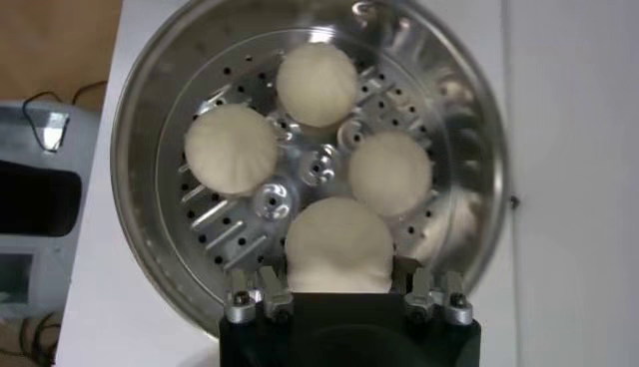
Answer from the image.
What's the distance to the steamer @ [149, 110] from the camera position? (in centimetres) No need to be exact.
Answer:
Roughly 26 cm.
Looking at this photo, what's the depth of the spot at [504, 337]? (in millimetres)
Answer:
Roughly 462 mm.
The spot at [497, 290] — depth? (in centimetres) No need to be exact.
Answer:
47 cm or so.
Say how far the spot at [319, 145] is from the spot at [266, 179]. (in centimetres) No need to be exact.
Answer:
My estimate is 7 cm.
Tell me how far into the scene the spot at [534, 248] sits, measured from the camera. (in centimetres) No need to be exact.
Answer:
The spot at [534, 248] sits about 46 cm away.
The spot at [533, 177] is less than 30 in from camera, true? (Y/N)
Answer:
Y.
